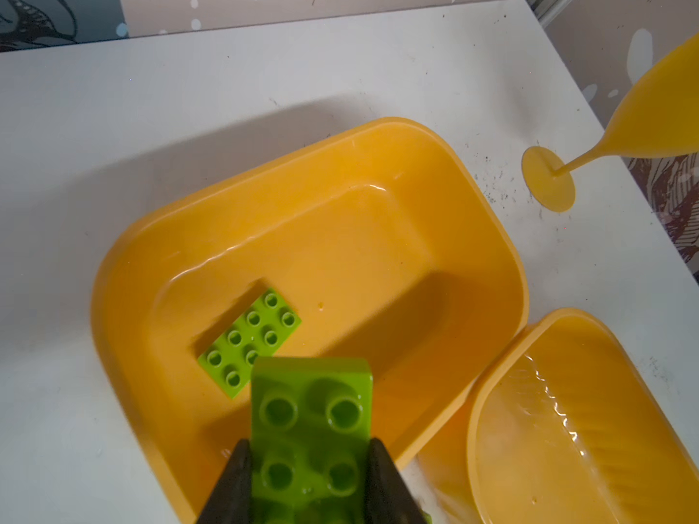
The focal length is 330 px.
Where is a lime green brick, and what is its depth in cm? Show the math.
Position in the image: (311, 396)
Endpoints: (254, 461), (366, 463)
Span in pixels = √((366 - 254)² + (463 - 461)²) = 112 px
Real span ≈ 2.9 cm
Distance = focal length · real span / span in pixels = 330 · 2.9 / 112 = 8.5 cm
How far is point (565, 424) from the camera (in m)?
0.28
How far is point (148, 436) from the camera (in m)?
0.13
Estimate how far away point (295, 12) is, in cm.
32.2
